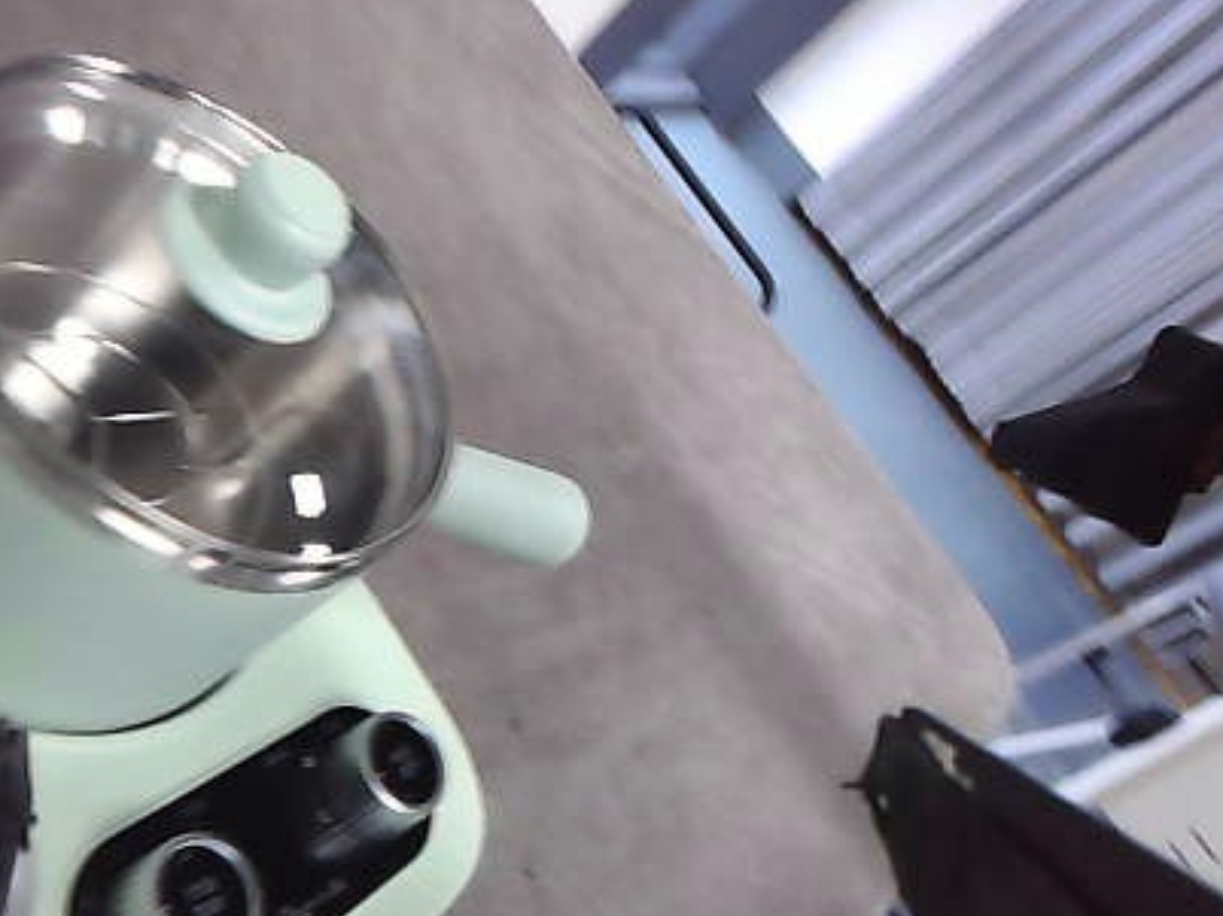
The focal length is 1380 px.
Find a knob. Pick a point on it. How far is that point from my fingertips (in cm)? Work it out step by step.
Where the fingertips would meet: pixel (466, 759), depth: about 12.3 cm
Knob: pixel (193, 896), depth: about 33.2 cm
Ahead = object depth - fingertip depth = 33.2 - 12.3 = 20.9 cm
Right of the fingertips: about -6.4 cm
Down from the fingertips: about 8.3 cm
Total distance = sqrt(ahead^2 + right^2 + down^2) = sqrt(20.9^2 + (-6.4)^2 + 8.3^2) = 23.4 cm
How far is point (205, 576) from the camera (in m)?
0.311
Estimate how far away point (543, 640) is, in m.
0.603
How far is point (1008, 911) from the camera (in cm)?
9.6
